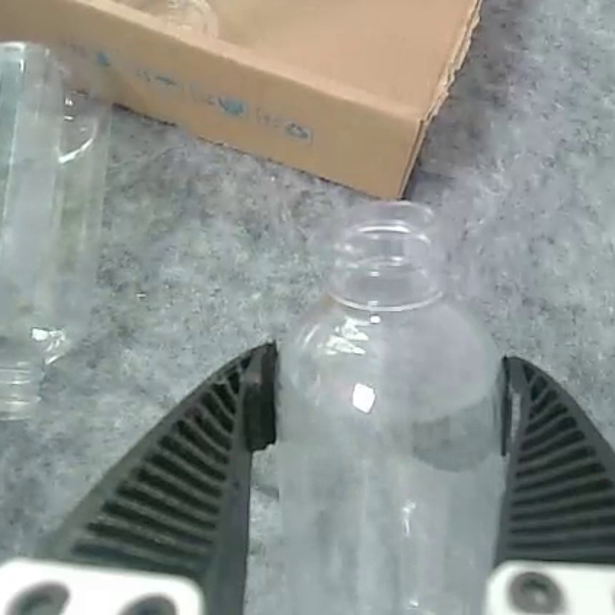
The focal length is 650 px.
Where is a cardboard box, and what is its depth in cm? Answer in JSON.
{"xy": [361, 5], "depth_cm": 28.3}
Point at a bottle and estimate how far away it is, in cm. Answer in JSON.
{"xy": [390, 410], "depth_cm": 13.0}
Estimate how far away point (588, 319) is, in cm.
23.2
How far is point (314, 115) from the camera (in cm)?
20.9
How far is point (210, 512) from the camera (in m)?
0.092
